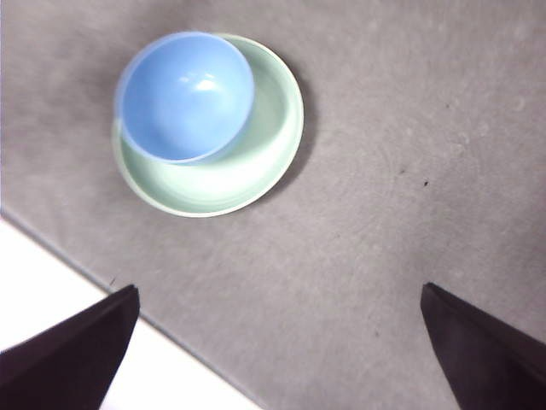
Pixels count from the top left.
- Please give the three-axis offset from the jaws to the bowl @ (185, 95). (in cm)
- left by 10.2 centimetres; up by 3.1 centimetres; forward by 32.7 centimetres
